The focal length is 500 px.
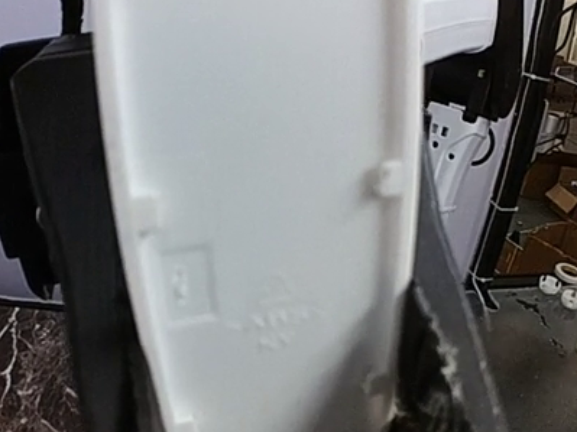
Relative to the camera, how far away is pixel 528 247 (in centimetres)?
181.9

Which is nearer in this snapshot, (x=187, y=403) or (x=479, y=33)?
(x=187, y=403)

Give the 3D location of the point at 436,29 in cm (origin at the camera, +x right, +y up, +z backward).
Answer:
(9.6, 12.0, -29.7)

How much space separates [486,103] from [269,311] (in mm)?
398

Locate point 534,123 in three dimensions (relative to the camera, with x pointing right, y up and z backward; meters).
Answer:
(0.356, 0.129, -0.649)

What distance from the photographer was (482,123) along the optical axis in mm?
411

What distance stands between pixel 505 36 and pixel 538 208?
3.05 meters

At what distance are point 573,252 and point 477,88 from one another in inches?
75.69

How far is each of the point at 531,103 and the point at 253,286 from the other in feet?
2.31

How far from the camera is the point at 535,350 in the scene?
0.64 metres

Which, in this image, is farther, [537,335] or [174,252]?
[537,335]

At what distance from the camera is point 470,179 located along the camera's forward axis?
0.70m

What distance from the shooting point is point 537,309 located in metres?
0.73

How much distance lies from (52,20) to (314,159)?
1.945 ft

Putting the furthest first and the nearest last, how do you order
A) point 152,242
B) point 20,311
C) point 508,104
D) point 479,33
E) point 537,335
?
point 537,335 > point 20,311 > point 508,104 > point 479,33 > point 152,242

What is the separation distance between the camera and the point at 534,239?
1.83m

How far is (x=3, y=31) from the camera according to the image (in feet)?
1.69

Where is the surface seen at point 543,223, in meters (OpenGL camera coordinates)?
(1.596, -0.062, -2.841)

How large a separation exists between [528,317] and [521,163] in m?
0.24

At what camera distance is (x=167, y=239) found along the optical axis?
4.6 cm

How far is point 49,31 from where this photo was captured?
52.7 cm

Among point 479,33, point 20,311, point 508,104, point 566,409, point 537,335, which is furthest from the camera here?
point 537,335

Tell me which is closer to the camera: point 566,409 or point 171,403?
point 171,403
